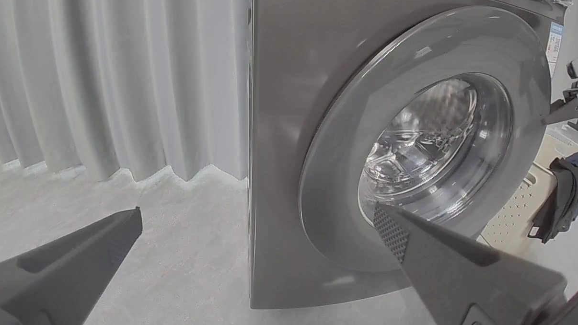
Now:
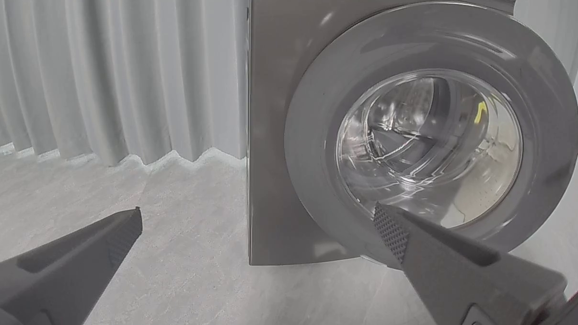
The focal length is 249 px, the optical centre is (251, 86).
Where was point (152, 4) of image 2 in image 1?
[141, 4]
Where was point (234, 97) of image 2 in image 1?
[234, 110]
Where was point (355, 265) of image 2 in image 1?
[370, 305]
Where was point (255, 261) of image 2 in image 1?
[257, 301]
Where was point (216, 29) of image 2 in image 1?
[213, 32]
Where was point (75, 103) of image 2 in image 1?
[60, 114]
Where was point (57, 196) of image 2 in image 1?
[41, 217]
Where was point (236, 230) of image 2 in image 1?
[236, 264]
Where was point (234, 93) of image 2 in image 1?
[234, 106]
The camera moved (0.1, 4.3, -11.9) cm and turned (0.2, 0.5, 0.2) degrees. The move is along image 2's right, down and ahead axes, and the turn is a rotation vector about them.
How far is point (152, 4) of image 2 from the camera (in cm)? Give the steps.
Match in image 1: (141, 4)
Lens distortion: too large to triangulate
Depth by eye ≈ 87.4 cm
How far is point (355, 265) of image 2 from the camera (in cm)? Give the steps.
Match in image 1: (370, 305)
Lens distortion: too large to triangulate
Depth by eye ≈ 58.4 cm
